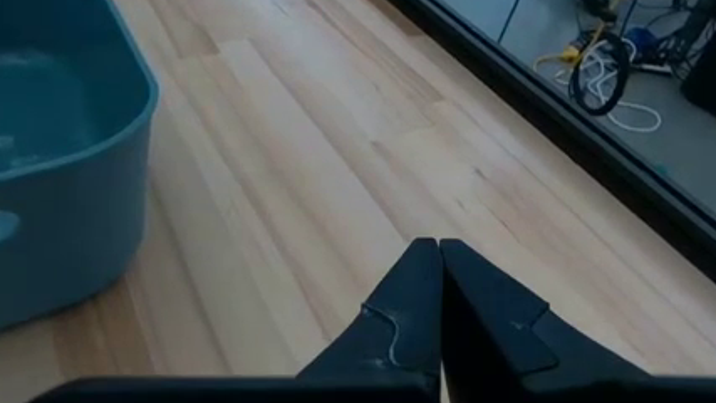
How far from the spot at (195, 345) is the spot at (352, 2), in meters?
0.315 meters

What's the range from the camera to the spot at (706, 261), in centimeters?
26.8 centimeters

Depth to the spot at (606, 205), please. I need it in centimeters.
29.7 centimeters

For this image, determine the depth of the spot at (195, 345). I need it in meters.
0.206 meters

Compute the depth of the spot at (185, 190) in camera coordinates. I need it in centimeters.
26.0 centimeters

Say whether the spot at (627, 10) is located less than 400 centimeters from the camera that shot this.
yep

